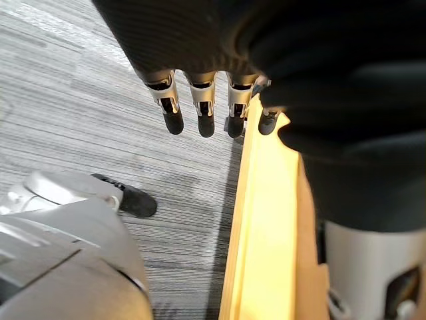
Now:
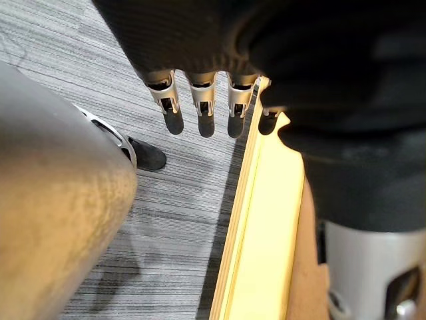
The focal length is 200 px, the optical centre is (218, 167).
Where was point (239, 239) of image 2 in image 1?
[237, 291]
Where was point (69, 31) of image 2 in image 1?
[61, 87]
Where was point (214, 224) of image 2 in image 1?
[210, 270]
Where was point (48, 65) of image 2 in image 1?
[39, 119]
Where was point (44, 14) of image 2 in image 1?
[37, 72]
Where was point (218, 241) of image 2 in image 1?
[215, 288]
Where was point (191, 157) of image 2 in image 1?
[183, 200]
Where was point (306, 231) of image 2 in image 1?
[305, 276]
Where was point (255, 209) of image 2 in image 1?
[252, 256]
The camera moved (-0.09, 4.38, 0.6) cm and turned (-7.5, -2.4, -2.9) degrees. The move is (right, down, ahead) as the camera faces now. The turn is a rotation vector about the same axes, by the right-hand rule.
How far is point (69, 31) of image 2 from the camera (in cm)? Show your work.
Match in image 1: (61, 87)
Lens distortion: small
Without the rotation = (61, 87) rotated by (7.5, 2.4, 2.9) degrees = (69, 50)
Disparity in y = 50 - 31 = 19 px
Pixels from centre = 50 - 167 = -117 px
Depth = (focal length * move down - pixels from centre * move ahead) / disparity = (200 * 4.38 - (-117) * 0.6) / 19 = (876 - (-70.2)) / 19 = 946.2 / 19 = 49.8 cm
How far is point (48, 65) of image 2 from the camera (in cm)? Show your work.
Match in image 1: (39, 119)
Lens distortion: small
Without the rotation = (39, 119) rotated by (7.5, 2.4, 2.9) degrees = (50, 84)
Disparity in y = 84 - 65 = 19 px
Pixels from centre = 84 - 167 = -83 px
Depth = (focal length * move down - pixels from centre * move ahead) / disparity = (200 * 4.38 - (-83) * 0.6) / 19 = (876 - (-49.8)) / 19 = 925.8 / 19 = 48.7 cm
